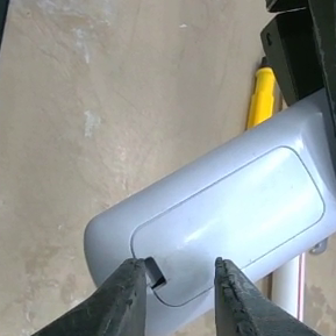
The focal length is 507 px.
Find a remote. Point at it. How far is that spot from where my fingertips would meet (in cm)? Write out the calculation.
Where the fingertips would meet: at (181, 271), depth ≈ 14.8 cm
Remote: at (232, 211), depth ≈ 15.3 cm
Ahead = object depth - fingertip depth = 15.3 - 14.8 = 0.5 cm
Right of the fingertips ≈ 1.5 cm
Down from the fingertips ≈ -1.7 cm
Straight-line distance = √(ahead² + right² + down²) = √(0.5² + 1.5² + (-1.7)²) = 2.3 cm
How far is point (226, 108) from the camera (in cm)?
43.9
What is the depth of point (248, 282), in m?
0.12
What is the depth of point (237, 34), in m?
0.47
